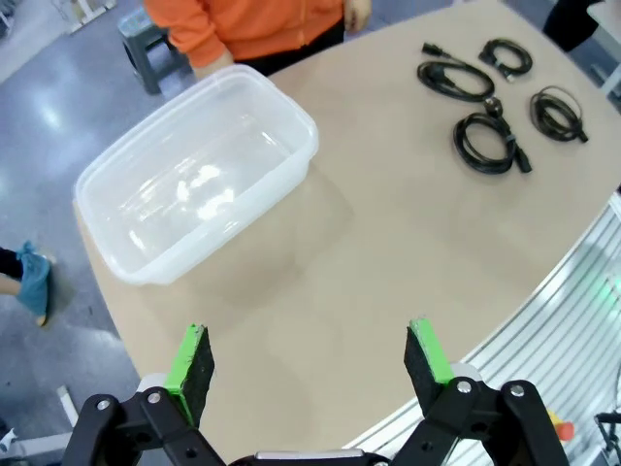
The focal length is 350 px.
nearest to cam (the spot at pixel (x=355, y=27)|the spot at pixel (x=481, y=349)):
The spot at pixel (x=481, y=349)
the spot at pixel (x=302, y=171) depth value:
50.8 centimetres
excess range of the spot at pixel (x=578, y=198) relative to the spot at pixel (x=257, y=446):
10.9 centimetres
